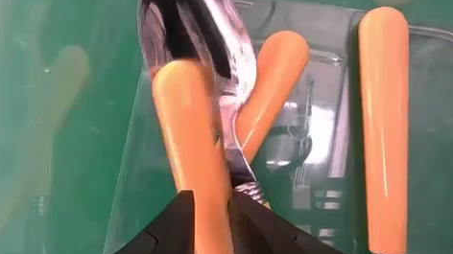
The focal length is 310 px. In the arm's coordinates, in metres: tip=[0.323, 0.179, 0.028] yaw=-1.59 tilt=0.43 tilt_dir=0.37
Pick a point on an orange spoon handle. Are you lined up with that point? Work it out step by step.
Orange spoon handle: at (383, 30)
Going straight down, the gripper lands at: (213, 202)
Gap right in the image ≈ 0.064 m
Gap up in the image ≈ 0.065 m
Image right, in the arm's axes = (cos(yaw), sin(yaw)) = (cos(-1.59), sin(-1.59)) = (-0.019, -1.000)
Image up, in the arm's axes = (-sin(yaw), cos(yaw)) = (1.000, -0.019)
Move = gap right * image right + gap up * image up = 0.064 * (-0.019, -1.000) + 0.065 * (1.000, -0.019) = (0.064, -0.065) m
Target = tip + move = (0.323, 0.179) + (0.064, -0.065) = (0.387, 0.114) m
Distance to move = sqrt(0.064^2 + (-0.065)^2) = 0.091 m
Lined up (within 0.02 m)? 0.091 >= 0.02, so no
